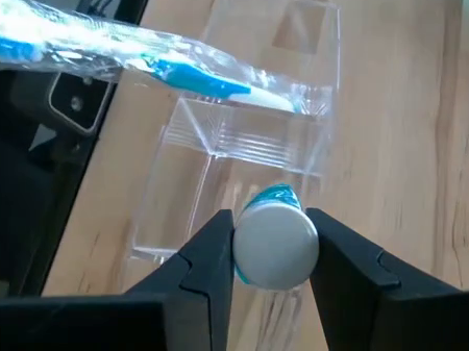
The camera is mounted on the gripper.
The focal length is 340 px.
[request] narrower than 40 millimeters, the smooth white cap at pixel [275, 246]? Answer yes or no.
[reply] yes
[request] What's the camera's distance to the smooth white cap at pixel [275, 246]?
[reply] 8.0 centimeters
